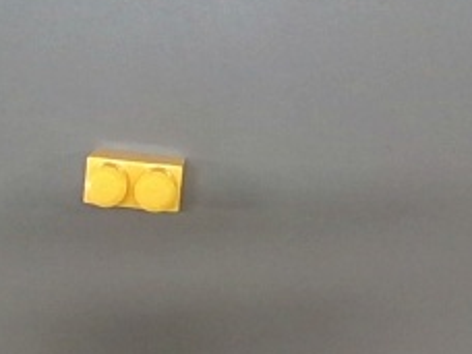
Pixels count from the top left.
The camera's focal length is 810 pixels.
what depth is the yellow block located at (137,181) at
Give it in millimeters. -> 519 mm
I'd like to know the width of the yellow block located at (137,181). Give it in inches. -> 1.4 in
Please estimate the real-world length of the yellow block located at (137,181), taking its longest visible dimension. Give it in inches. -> 2.4 in
